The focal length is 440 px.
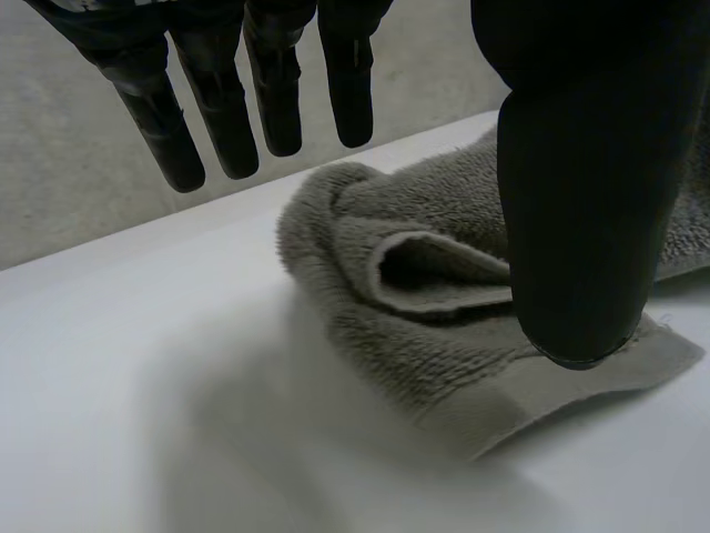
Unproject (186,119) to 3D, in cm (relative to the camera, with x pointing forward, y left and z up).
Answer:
(57.7, 22.5, 20.1)

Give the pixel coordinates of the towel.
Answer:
(411,278)

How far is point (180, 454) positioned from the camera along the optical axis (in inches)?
10.49

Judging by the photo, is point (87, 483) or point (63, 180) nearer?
point (87, 483)

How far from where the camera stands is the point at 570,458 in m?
0.24

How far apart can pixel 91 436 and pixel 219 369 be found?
90mm

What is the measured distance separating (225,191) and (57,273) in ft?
0.78

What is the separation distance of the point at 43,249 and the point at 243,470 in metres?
0.43

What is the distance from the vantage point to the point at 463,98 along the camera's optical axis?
0.84 meters

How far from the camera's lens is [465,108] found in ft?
2.78

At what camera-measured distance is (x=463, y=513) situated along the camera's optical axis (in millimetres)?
219

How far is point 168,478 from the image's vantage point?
254 millimetres

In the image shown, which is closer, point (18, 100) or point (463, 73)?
point (18, 100)

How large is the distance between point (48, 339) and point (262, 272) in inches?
7.59

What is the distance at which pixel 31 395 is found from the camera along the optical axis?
32.0 cm

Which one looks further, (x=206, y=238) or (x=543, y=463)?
(x=206, y=238)

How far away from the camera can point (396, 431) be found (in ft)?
0.86

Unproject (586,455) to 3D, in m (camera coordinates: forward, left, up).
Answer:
(0.236, -0.126, -0.102)
